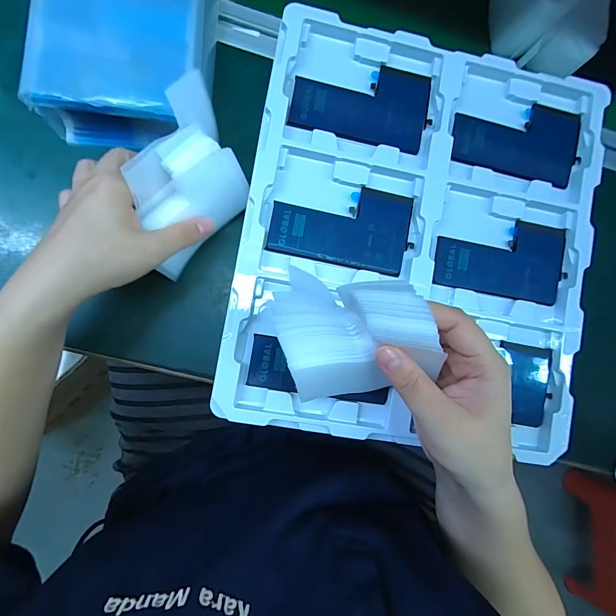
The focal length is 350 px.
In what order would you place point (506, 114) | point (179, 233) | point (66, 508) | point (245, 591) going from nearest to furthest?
point (245, 591), point (179, 233), point (506, 114), point (66, 508)

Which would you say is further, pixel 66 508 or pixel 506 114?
pixel 66 508

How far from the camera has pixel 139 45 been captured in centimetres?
27.4

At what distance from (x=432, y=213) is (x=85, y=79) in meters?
0.288

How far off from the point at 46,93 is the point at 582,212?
0.430 meters

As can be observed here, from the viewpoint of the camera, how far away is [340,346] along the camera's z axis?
0.221m

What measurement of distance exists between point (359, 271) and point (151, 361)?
194mm

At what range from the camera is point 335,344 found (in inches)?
8.68

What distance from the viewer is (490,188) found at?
28.3 centimetres

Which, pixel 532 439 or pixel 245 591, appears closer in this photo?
pixel 245 591

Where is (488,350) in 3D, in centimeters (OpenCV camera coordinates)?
(10.7, 2.6, 20.6)

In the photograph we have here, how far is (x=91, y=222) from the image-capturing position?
22.2 centimetres

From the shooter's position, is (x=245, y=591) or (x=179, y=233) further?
(x=179, y=233)

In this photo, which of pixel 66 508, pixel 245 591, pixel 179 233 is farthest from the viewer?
pixel 66 508

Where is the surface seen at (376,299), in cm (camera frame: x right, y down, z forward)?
(3.7, -0.5, 18.8)

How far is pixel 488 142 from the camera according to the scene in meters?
0.289

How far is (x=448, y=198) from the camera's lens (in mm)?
283

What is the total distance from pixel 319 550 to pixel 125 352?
21.5cm

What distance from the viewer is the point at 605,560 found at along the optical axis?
3.101 feet

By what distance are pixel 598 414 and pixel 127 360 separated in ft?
1.556

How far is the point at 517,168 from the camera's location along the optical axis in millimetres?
290

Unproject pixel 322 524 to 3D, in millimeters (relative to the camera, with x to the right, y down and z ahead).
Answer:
(10, 146, 233)

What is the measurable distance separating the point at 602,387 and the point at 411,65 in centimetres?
37.5
